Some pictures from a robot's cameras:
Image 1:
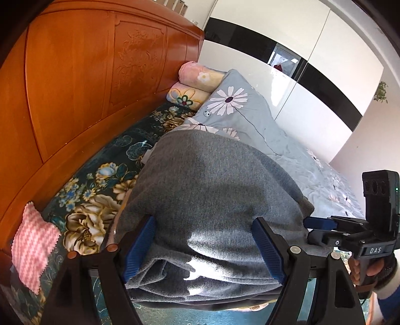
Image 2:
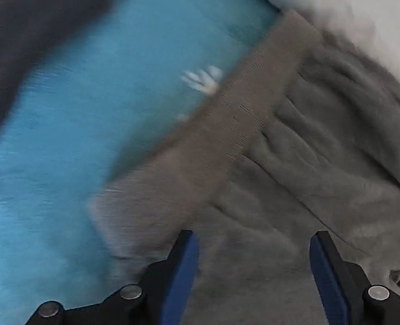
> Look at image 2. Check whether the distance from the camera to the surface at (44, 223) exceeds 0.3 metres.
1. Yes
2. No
2
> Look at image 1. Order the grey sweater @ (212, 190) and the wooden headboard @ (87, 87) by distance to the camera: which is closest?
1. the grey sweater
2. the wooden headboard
1
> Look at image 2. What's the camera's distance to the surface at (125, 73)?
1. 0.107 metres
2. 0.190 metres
2
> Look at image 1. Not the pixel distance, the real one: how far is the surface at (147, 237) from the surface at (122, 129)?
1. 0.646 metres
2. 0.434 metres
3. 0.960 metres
1
